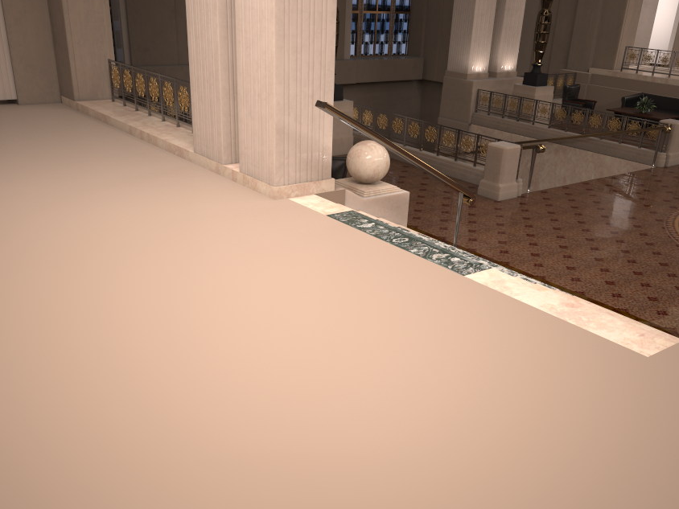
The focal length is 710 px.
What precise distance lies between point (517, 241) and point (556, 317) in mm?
4670

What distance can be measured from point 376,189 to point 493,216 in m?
2.86

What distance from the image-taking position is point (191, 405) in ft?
11.8

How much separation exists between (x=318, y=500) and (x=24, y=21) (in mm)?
10701

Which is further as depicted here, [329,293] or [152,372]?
[329,293]

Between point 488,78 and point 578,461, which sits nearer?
point 578,461

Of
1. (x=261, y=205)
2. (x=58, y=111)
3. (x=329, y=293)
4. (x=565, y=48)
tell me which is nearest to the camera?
(x=329, y=293)

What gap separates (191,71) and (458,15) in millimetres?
10864

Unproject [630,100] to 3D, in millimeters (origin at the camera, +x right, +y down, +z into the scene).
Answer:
(7305, -3837, 18373)

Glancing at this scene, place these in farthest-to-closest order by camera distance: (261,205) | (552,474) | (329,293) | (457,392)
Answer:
(261,205), (329,293), (457,392), (552,474)

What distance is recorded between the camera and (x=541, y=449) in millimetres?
3340

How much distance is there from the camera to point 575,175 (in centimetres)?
1539

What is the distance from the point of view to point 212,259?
5589 mm

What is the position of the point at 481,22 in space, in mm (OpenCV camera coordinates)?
(3293, -5329, 17224)

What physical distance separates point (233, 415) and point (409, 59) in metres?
22.6

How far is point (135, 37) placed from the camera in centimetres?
1923

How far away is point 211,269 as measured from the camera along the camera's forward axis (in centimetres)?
538

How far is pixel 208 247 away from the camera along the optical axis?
584cm

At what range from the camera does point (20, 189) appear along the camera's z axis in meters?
7.20

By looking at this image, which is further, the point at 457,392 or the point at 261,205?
the point at 261,205

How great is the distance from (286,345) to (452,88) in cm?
1461

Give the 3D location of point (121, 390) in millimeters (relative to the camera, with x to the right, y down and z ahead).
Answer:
(-1158, 718, 3709)

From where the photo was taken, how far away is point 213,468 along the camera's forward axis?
311cm
